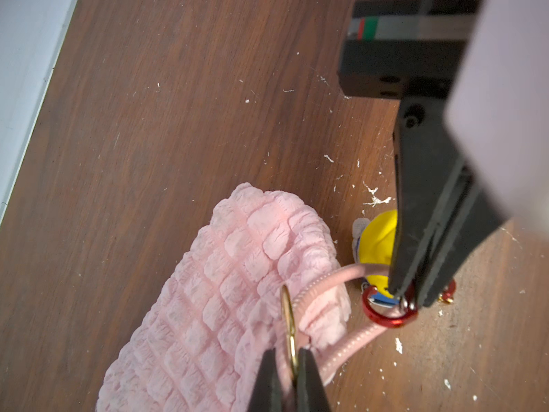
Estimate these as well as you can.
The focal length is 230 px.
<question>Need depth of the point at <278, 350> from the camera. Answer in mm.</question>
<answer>Around 84 mm.</answer>
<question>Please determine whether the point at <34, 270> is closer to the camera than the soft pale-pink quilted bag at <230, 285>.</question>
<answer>No.</answer>
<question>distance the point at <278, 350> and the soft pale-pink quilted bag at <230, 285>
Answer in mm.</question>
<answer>Around 102 mm.</answer>
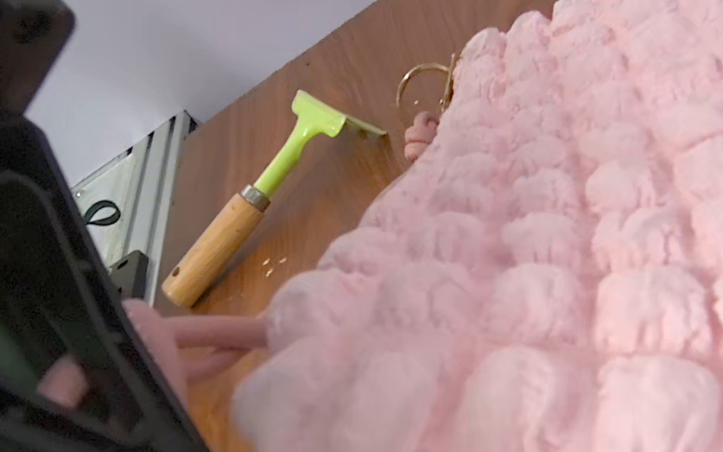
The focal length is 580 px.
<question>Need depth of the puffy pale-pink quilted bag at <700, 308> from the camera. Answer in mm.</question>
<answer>Around 94 mm.</answer>
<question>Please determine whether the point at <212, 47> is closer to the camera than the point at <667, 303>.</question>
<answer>No.</answer>
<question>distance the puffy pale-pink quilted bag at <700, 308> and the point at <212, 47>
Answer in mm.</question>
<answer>Around 621 mm.</answer>
